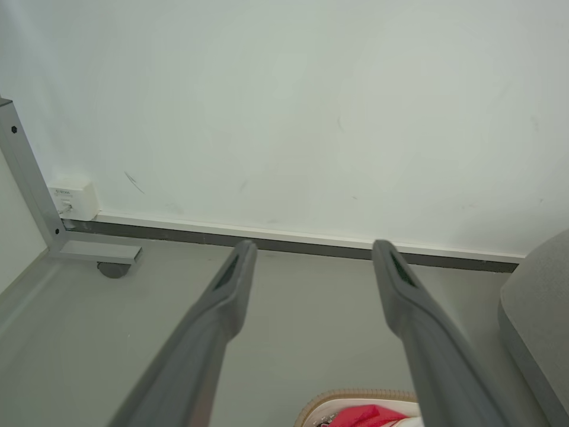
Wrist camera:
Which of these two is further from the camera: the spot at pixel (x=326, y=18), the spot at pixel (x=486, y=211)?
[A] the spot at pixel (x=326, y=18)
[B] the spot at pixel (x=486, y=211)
B
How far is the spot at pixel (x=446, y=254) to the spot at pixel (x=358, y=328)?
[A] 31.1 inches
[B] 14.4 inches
B
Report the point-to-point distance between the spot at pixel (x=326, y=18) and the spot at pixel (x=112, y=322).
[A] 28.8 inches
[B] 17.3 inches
A
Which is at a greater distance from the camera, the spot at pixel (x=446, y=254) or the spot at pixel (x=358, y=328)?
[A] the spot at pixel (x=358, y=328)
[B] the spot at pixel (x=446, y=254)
B
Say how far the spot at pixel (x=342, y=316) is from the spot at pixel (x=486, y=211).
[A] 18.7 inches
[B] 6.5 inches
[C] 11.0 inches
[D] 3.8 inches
A
